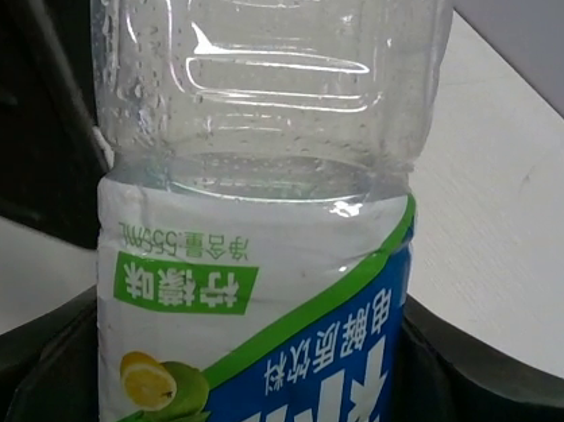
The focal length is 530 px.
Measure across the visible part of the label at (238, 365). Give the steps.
True span ≈ 5.0 cm
Edges: (100, 357), (390, 374)
Apparent span = √((390 − 100)² + (374 − 357)²) = 290 px
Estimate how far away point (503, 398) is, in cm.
6.2
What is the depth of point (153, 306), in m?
0.08
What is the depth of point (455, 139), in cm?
41.3
